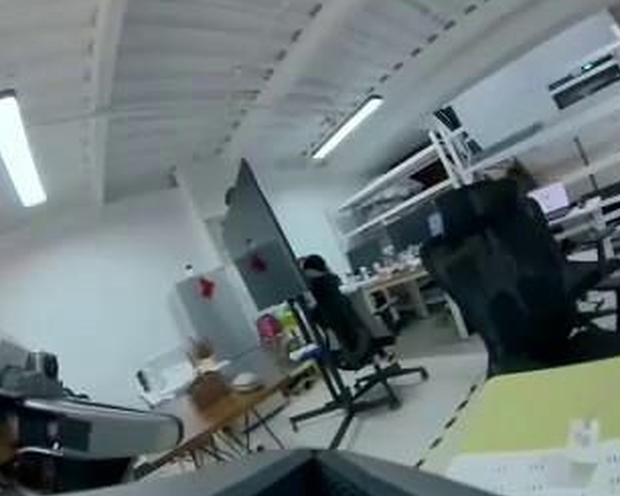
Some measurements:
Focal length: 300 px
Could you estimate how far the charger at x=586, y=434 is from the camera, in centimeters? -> 17.8 centimeters.
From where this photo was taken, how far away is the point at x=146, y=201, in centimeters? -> Its depth is about 311.2 centimeters.
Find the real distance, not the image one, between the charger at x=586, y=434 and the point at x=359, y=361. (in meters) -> About 1.846 meters.
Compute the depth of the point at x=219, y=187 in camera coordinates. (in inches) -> Approximately 138.0 inches.
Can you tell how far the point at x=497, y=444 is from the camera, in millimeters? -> 315 millimeters or so.
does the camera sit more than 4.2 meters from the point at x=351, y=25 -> No
